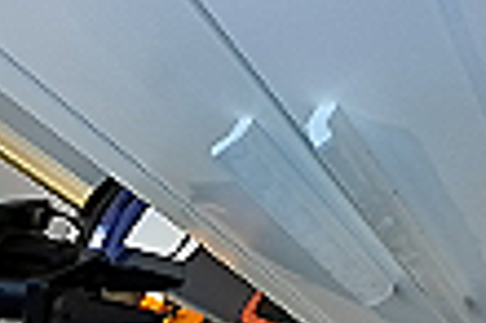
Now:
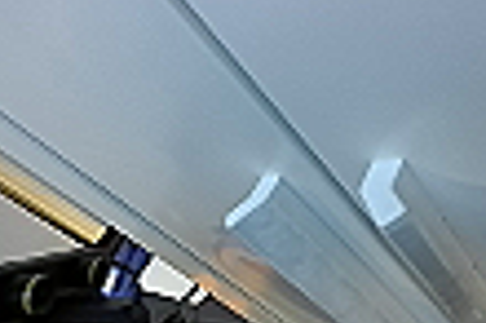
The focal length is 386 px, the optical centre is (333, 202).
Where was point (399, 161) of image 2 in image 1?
[334, 104]
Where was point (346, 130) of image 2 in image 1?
[298, 83]
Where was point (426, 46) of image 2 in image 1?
[341, 26]
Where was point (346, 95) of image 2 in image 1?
[296, 57]
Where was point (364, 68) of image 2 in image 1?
[306, 39]
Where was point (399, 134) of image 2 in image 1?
[332, 86]
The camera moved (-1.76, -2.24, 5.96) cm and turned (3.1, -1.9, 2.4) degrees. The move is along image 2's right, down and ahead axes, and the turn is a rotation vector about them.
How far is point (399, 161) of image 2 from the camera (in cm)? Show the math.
Same point in image 1: (334, 104)
Lens distortion: small
With the camera's turn undone = (334, 104) rotated by (-3.1, 1.9, -2.4) degrees = (343, 126)
Disparity in x = 343 - 399 = -56 px
Pixels from centre = 343 - 333 = 10 px
Depth = (focal length · move right - pixels from centre · move ahead) / disparity = (386 · (-1.76) - 10 · 5.96) / (-56) = (-679.36 - 59.6) / (-56) = -738.96 / (-56) = 13.2 cm
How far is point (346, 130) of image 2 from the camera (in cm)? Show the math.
Same point in image 1: (298, 83)
Lens distortion: small
With the camera's turn undone = (298, 83) rotated by (-3.1, 1.9, -2.4) degrees = (307, 107)
Disparity in x = 307 - 346 = -39 px
Pixels from centre = 307 - 333 = -26 px
Depth = (focal length · move right - pixels from centre · move ahead) / disparity = (386 · (-1.76) - (-26) · 5.96) / (-39) = (-679.36 - (-154.96)) / (-39) = -524.4 / (-39) = 13.4 cm
